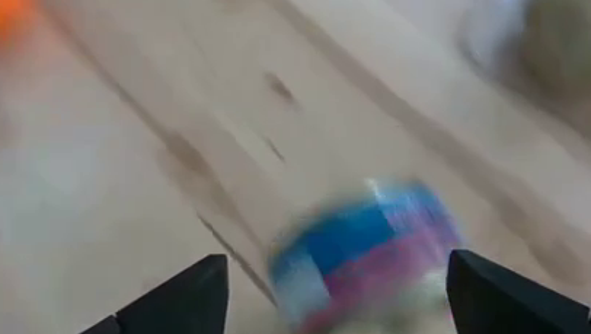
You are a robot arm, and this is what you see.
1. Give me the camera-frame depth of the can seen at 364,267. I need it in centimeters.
Roughly 15.7 cm from the viewpoint.
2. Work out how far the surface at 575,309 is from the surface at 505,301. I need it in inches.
0.4 in
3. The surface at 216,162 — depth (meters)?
0.268 m, roughly.
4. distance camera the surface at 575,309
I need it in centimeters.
The camera is 7.4 cm from the surface at 575,309.
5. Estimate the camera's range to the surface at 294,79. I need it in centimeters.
28.9 cm.
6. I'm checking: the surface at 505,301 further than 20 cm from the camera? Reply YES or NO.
NO
